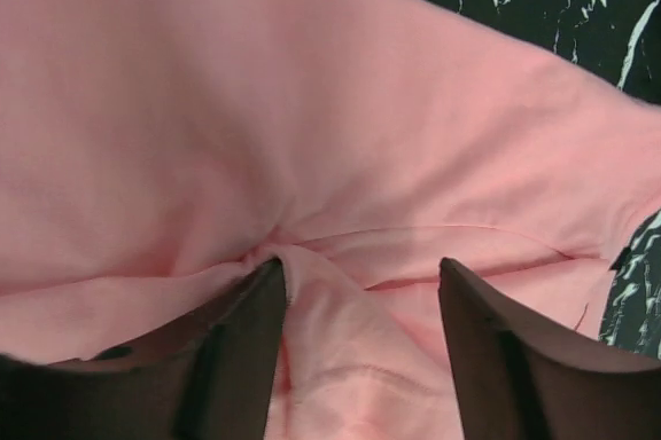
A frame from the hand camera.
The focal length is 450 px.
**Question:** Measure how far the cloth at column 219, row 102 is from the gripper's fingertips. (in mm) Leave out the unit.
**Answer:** 67

